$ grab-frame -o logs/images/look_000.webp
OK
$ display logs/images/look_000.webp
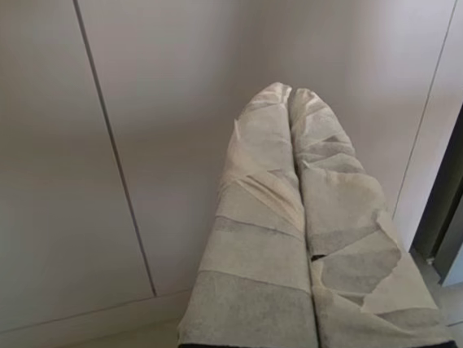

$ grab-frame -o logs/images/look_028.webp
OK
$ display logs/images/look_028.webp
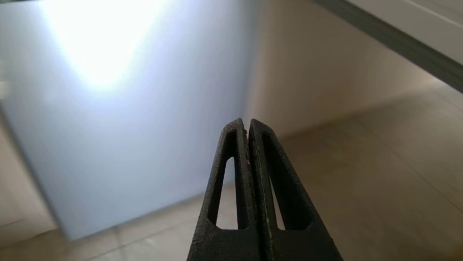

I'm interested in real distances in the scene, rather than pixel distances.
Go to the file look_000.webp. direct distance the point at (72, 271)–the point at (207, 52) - 44.7 centimetres
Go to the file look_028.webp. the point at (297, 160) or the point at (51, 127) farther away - the point at (297, 160)
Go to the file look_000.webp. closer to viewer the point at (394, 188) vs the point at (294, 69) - the point at (294, 69)
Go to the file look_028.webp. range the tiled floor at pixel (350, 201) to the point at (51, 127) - 103.9 centimetres
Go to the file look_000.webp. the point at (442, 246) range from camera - 106.4 centimetres
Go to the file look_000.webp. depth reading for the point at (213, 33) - 60.1 centimetres
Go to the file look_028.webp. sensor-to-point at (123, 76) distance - 74.6 centimetres
